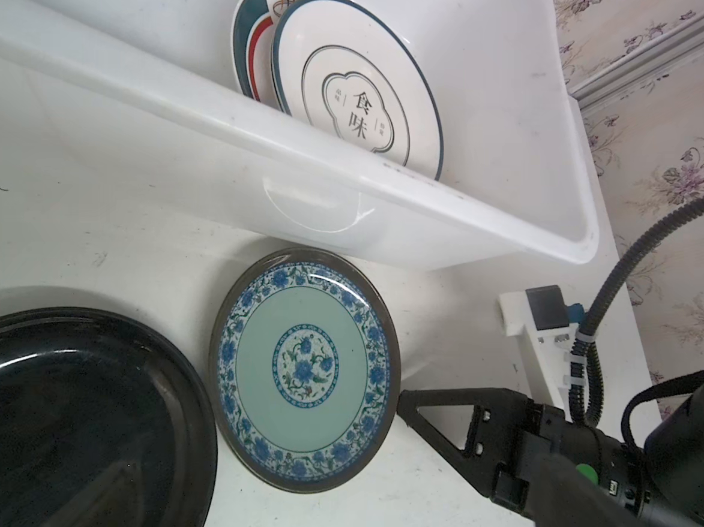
how far is the hand from the teal-patterned plate located at (302, 352) at the finger tips
I need it in millimetres. Answer: 196mm
